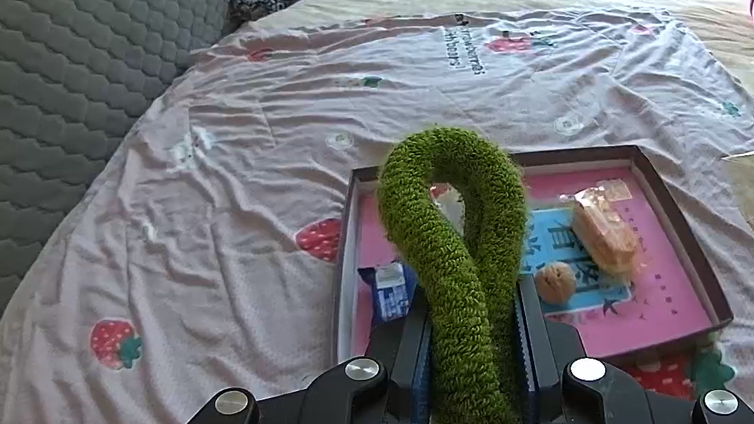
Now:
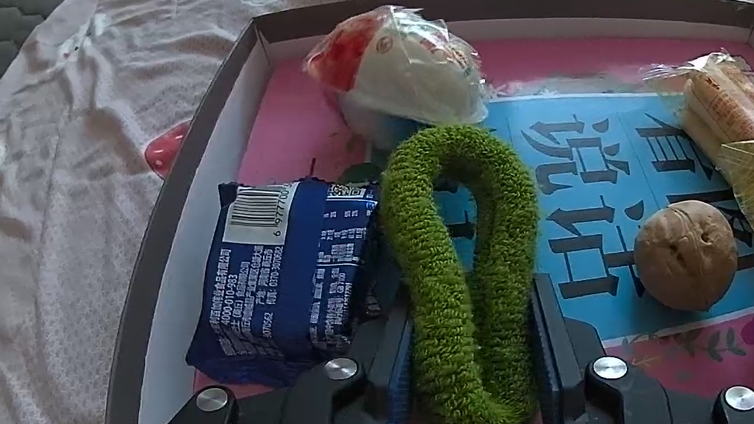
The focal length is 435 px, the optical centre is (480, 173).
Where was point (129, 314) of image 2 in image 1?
[334, 312]
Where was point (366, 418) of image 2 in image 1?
on the gripper
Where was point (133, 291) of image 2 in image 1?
[334, 303]
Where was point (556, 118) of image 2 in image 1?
hidden
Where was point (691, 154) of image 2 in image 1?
[574, 240]
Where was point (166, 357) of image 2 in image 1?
[346, 331]
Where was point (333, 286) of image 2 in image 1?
hidden
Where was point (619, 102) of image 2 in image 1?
[541, 215]
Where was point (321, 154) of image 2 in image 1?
hidden
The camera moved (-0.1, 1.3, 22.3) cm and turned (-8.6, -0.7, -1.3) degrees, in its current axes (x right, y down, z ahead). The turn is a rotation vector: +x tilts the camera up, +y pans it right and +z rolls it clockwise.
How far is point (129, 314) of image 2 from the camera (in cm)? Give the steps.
In image 1: (334, 312)
Lens distortion: too large to triangulate
Estimated depth ~ 9.6 cm
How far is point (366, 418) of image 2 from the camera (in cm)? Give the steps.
In image 1: it moves with the camera, so can't triangulate
Estimated depth ~ 6.7 cm
